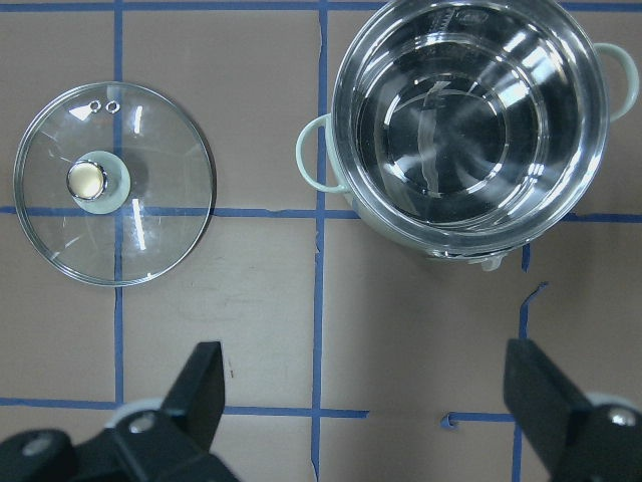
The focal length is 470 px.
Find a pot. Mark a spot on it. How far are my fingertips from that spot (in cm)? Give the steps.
Where the fingertips would meet: pixel (363, 353), depth ≈ 15.9 cm
Pot: pixel (466, 125), depth ≈ 49.3 cm
Forward = object depth − fingertip depth = 49.3 − 15.9 = 33.4 cm
Right of the fingertips ≈ 13.3 cm
Down from the fingertips ≈ -15.9 cm
Straight-line distance = √(forward² + right² + down²) = √(33.4² + 13.3² + (-15.9)²) = 39.3 cm
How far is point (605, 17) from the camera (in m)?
0.528
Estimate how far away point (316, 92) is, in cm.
54.3
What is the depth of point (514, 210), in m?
0.454
